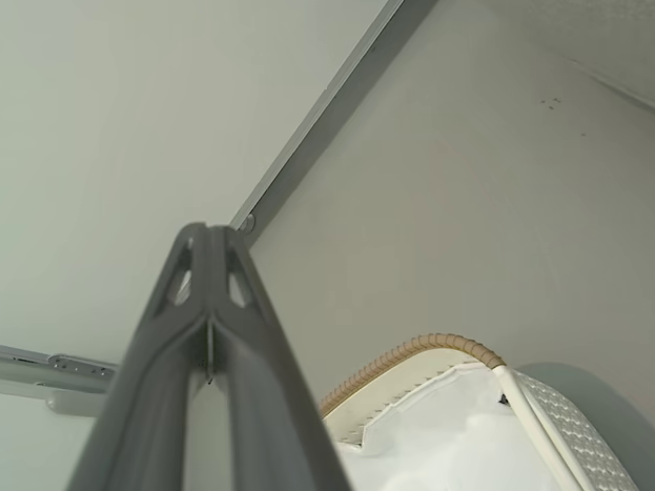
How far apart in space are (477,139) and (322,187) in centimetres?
25.8

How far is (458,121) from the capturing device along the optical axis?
67.3 cm

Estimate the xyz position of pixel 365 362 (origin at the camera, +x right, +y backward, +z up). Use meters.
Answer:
(0.042, -0.678, -0.141)

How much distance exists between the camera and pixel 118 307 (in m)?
0.901

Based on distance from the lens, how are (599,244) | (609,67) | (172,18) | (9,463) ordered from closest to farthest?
(609,67), (599,244), (172,18), (9,463)

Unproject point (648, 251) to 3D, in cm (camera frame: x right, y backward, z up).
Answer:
(25.5, -49.6, -0.3)

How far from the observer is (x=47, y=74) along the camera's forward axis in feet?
1.941

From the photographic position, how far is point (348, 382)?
0.496 meters

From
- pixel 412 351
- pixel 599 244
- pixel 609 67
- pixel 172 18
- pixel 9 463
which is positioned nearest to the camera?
pixel 609 67

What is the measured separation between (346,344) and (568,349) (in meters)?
0.262

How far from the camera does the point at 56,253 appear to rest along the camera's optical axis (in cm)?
77.7

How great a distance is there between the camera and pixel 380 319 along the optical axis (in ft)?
2.229

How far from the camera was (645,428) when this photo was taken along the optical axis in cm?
46.6

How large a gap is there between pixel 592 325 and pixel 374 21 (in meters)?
0.450

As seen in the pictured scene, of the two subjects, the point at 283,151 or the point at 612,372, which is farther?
the point at 283,151

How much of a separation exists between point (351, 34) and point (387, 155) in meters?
0.173

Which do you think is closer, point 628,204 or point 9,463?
point 628,204

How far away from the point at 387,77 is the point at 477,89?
0.543ft

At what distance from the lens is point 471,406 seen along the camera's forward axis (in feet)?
1.602

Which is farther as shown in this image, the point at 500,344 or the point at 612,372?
the point at 500,344

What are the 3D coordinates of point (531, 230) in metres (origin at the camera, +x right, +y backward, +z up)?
(0.194, -0.573, 0.017)

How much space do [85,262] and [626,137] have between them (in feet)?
2.383

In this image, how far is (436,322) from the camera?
620mm
